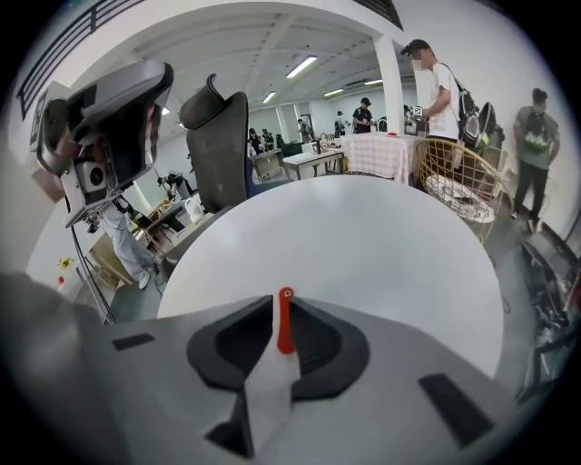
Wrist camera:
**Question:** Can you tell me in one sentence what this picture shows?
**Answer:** A wide fisheye view looks across a round white table in a busy indoor workspace, with a high-backed chair, a wicker-style basket chair and several people in the background.

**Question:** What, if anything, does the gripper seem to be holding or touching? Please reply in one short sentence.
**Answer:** It doesn't appear to be holding anything other than its own red-and-white tip parts.

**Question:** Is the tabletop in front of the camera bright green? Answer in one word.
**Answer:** No

**Question:** More than 0.7 m between the camera and point (396, 122)?
**Answer:** Yes

**Question:** If you measured from the camera, would point (231, 182) or point (271, 112) be closer?
**Answer:** Point (231, 182)

**Question:** Can you see whether point (168, 153) or the black office chair seen at (221, 136) is farther from the camera?
**Answer:** Point (168, 153)

